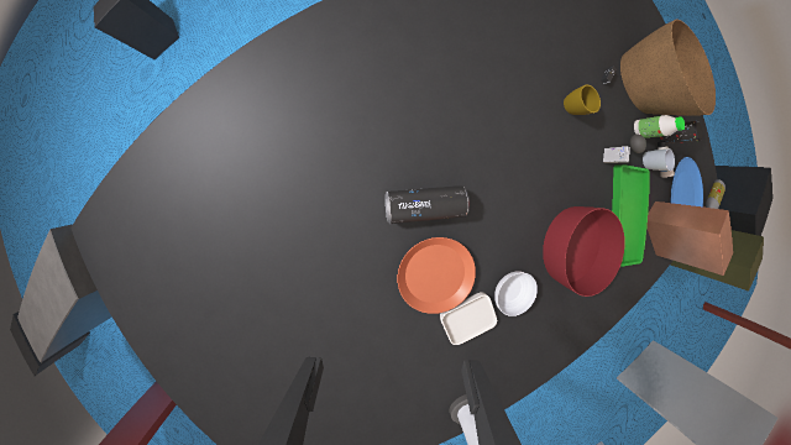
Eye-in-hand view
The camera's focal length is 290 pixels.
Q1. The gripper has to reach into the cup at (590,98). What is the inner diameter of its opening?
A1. 5.2 cm

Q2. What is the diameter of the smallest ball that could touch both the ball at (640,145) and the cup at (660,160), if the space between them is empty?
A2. 3.4 cm

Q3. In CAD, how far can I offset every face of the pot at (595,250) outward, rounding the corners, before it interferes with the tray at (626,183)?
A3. 3.6 cm

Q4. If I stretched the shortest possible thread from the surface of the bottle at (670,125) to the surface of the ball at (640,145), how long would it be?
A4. 1.5 cm

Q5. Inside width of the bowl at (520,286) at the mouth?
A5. 8.6 cm

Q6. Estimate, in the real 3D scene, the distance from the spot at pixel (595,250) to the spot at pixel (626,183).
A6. 18.5 cm

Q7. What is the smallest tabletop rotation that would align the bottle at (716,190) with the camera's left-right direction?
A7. 42 degrees

